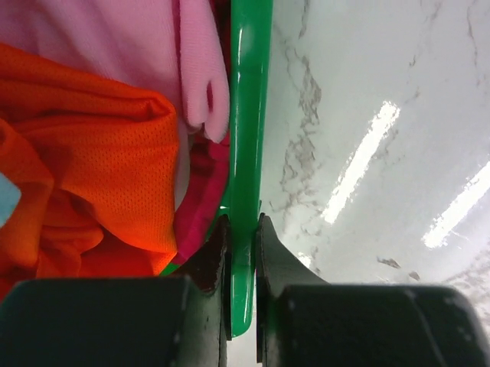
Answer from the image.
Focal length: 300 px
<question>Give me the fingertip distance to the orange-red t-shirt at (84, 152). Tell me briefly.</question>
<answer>Roughly 7.9 cm.</answer>
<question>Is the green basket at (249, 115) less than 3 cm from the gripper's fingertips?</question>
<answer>No.</answer>
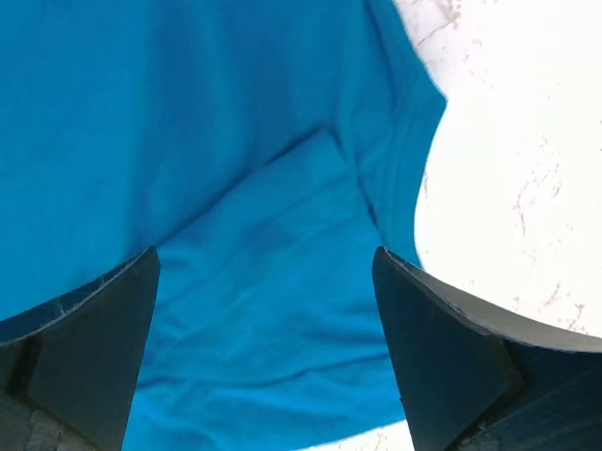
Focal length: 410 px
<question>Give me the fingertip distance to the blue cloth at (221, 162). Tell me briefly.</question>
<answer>Roughly 7.5 cm.</answer>
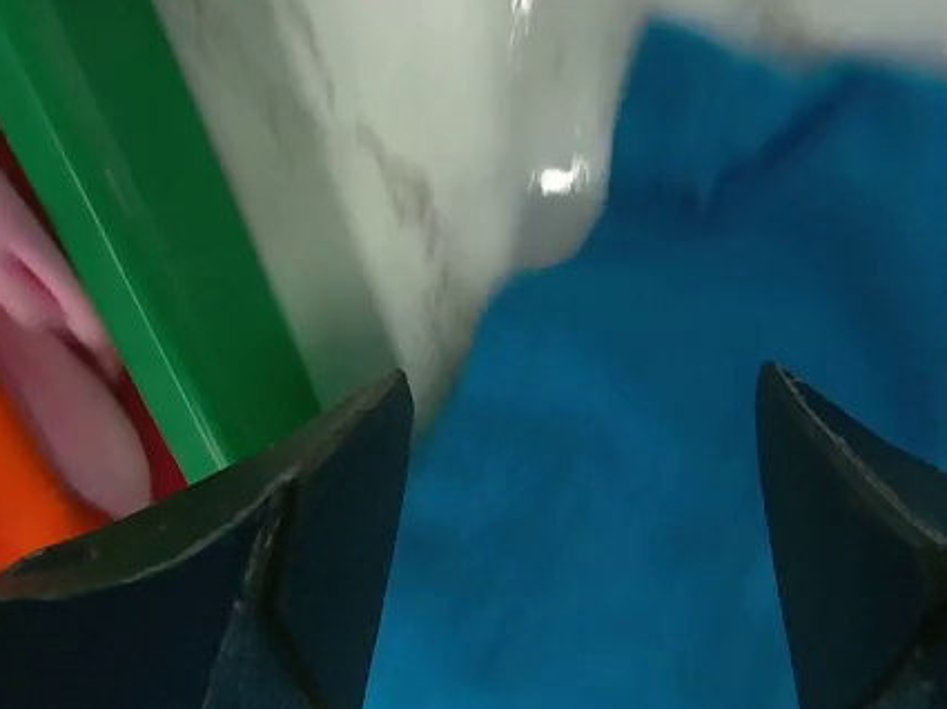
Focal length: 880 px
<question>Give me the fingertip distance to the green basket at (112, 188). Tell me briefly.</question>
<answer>Roughly 8.8 cm.</answer>
